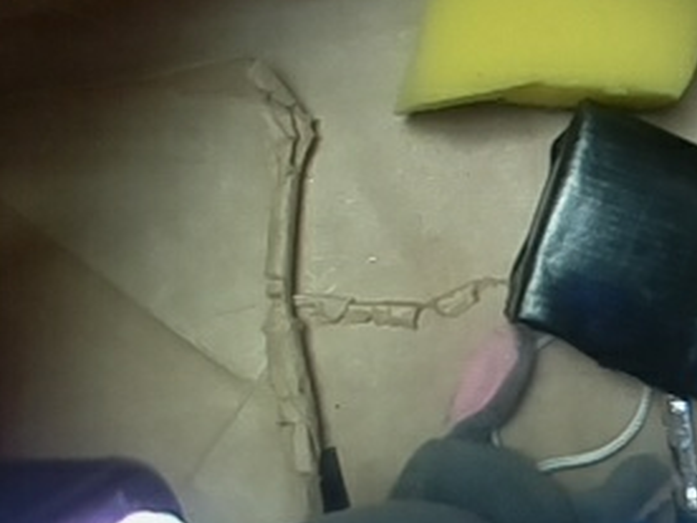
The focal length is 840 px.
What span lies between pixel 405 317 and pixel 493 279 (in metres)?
0.021

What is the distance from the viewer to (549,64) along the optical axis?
0.153m

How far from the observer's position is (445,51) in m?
0.155

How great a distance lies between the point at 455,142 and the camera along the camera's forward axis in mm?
184

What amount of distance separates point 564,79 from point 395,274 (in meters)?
0.057

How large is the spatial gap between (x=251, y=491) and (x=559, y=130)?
104mm

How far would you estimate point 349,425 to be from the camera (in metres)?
0.184

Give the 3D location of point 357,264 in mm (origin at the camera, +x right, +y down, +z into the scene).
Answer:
(2, 1, 186)

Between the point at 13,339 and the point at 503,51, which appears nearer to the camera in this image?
the point at 503,51

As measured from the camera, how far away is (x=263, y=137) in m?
0.189

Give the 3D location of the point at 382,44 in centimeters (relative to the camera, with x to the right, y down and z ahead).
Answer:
(0.7, -4.9, 18.6)

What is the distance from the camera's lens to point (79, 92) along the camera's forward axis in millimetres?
197

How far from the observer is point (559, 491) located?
16.6cm

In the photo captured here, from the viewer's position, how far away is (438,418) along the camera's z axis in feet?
0.595

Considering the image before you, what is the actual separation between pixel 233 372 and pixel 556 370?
0.070 metres

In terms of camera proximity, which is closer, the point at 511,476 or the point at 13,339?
the point at 511,476

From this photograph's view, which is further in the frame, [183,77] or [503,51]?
[183,77]

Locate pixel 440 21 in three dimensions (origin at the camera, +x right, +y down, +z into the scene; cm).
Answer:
(1.7, -4.5, 15.4)

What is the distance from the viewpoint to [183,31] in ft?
0.631

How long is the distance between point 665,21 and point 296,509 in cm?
12.7
